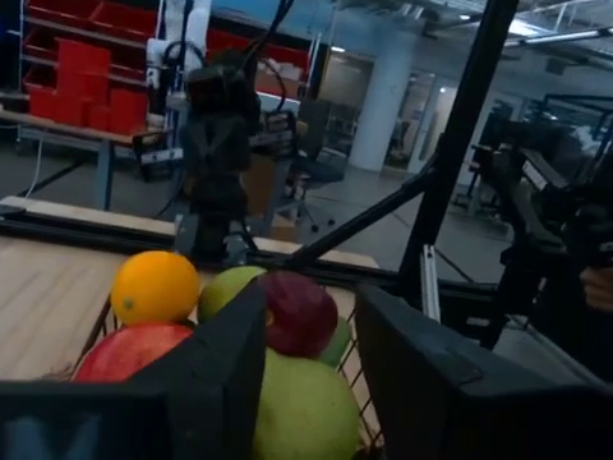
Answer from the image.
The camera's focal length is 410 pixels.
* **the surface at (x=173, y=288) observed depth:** 29.3 centimetres
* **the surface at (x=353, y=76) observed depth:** 537.9 centimetres
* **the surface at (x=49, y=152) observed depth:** 384.6 centimetres
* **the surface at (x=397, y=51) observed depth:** 547.1 centimetres
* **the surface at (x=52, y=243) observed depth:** 63.2 centimetres
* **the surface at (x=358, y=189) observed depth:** 508.6 centimetres
